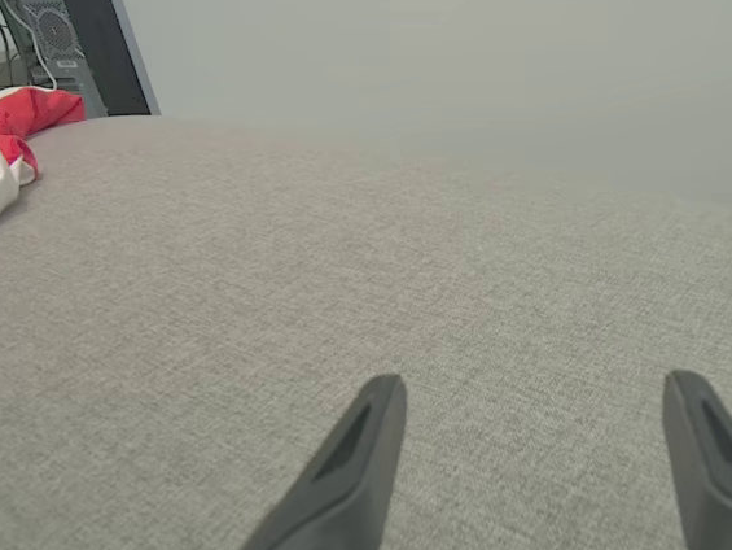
### Camera-to-surface at (456, 33) range in centimetres?
59.3 cm.

### Work out how far the surface at (461, 103) is from the camera's viewpoint. Answer in centimetres.
62.8 cm.

### How much distance separates the camera from the surface at (552, 16) in centimetres?
52.6 cm.

### Is the distance from the camera to the surface at (277, 38) smaller than the distance from the camera to the surface at (420, 472)?
No.

### Measured from the camera, is the surface at (188, 345) farther than the surface at (218, 5)?
No.

### Measure the straight-line distance from the surface at (552, 16) to the surface at (188, 345). Answer in centimetres.
45.1 cm.

